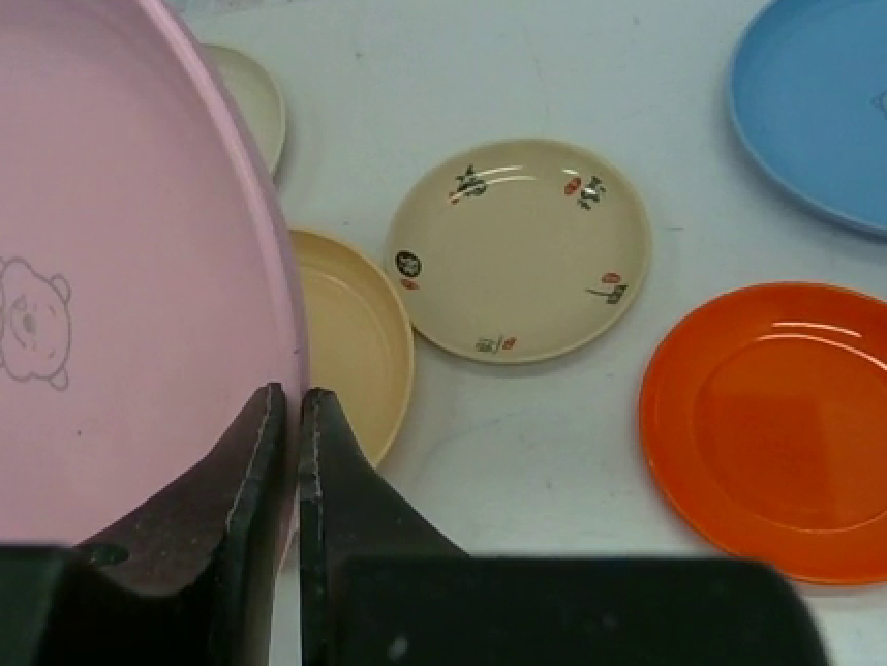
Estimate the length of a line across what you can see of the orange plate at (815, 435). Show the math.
True size ≈ 14.9 cm
Edge pixels: (813, 284), (813, 584)
Size in the image = 584 - 284 = 300 px
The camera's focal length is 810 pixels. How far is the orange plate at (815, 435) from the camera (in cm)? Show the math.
Distance = focal length × true size / size in the image = 810 × 14.9 / 300 = 40.2 cm
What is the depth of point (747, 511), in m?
0.382
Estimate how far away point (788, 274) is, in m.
0.433
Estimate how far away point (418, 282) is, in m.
0.489
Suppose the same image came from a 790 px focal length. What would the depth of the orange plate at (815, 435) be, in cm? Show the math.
Distance = focal length × true size / size in the image = 790 × 14.9 / 300 = 39.2 cm
